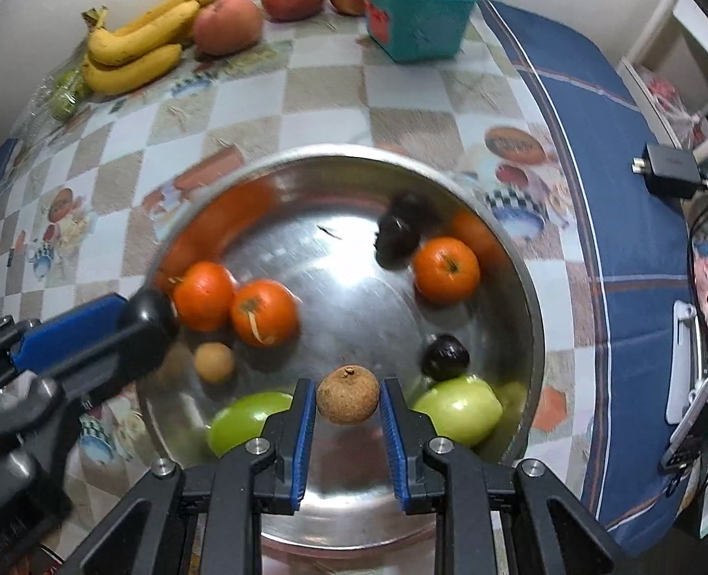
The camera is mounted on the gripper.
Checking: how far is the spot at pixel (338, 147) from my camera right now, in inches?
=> 6.7
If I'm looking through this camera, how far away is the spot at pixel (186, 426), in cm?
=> 15.8
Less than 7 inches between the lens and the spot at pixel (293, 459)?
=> Yes
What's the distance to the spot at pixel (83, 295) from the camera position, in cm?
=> 19.5
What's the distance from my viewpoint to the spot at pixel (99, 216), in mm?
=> 209
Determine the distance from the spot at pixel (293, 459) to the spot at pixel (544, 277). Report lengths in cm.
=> 19.0
